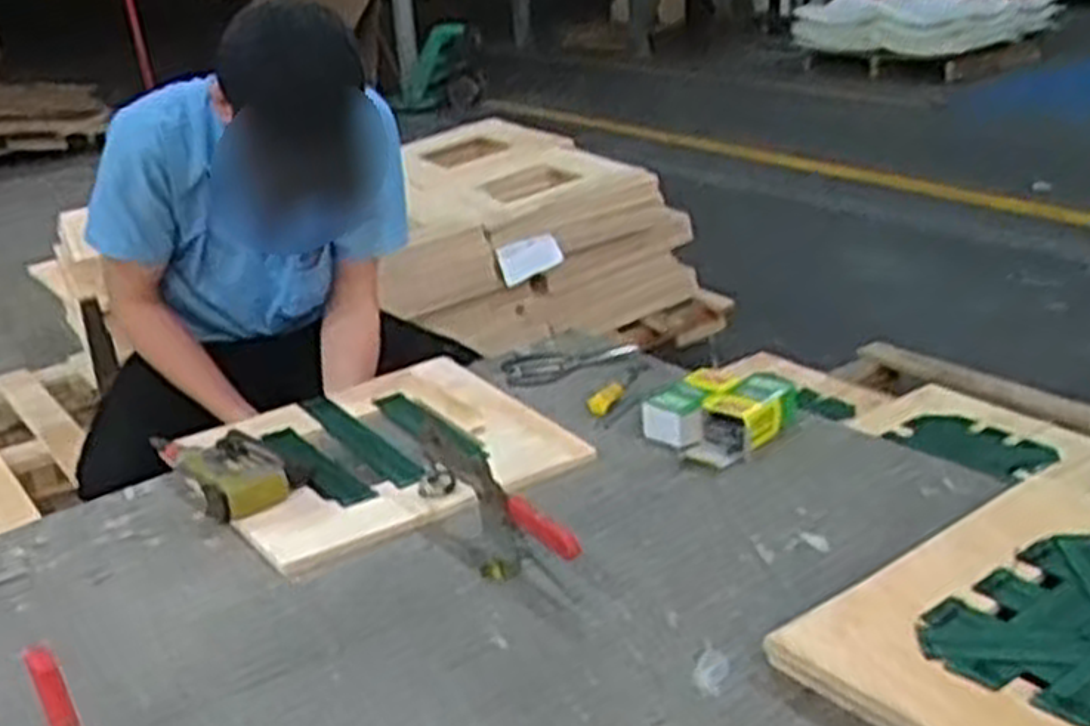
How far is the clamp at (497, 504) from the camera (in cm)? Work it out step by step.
Edge pixels: (425, 422), (580, 555)
True span ≈ 21.7 cm
Apparent span = √((580 − 425)² + (555 − 422)²) = 204 px
Focal length ≈ 1130 px
Distance = focal length × true span / apparent span = 1130 × 21.7 / 204 = 120.2 cm
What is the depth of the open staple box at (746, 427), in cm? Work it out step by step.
Edge pixels: (682, 457), (795, 388)
True span ≈ 16.3 cm
Apparent span = √((795 − 682)² + (457 − 388)²) = 132 px
Distance = focal length × true span / apparent span = 1130 × 16.3 / 132 = 139.5 cm
